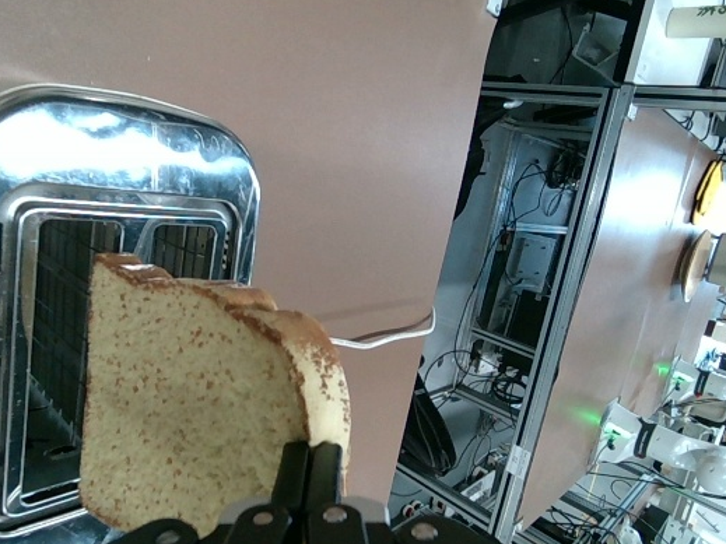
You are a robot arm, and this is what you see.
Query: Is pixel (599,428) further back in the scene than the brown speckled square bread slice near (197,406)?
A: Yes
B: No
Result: A
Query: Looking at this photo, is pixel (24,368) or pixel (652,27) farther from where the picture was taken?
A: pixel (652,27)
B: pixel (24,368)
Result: A
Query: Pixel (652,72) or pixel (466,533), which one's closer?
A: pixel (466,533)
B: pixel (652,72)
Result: A
